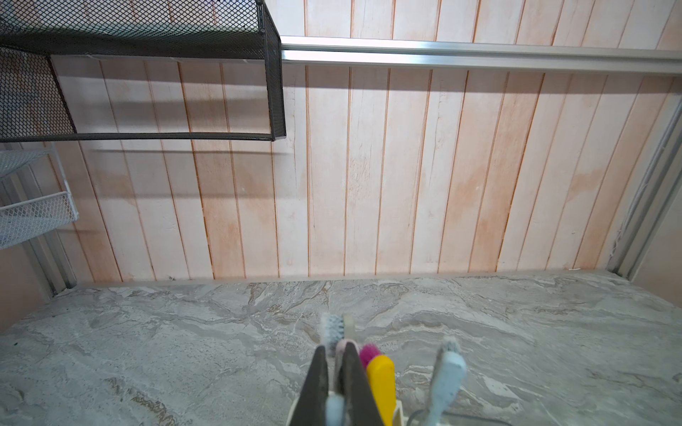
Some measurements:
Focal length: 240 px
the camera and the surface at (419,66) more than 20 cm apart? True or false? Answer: true
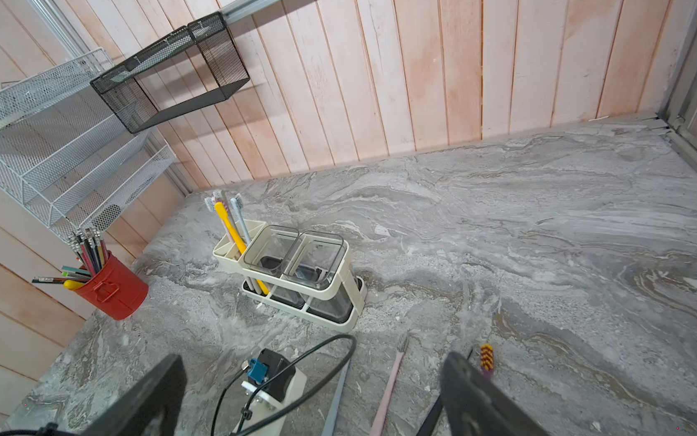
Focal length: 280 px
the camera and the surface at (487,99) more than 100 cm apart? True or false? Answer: false
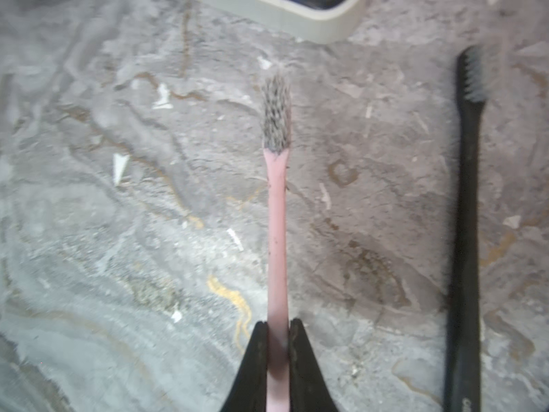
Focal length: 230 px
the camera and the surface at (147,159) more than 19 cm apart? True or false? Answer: false
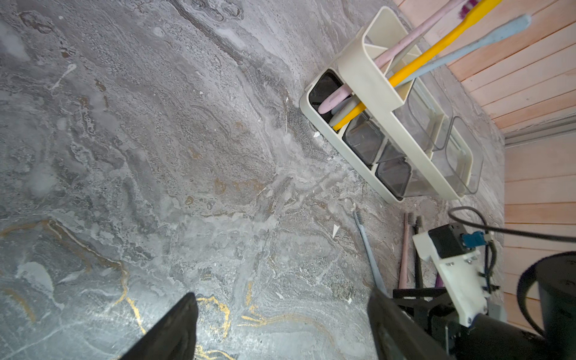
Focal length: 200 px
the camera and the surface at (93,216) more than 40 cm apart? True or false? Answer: false
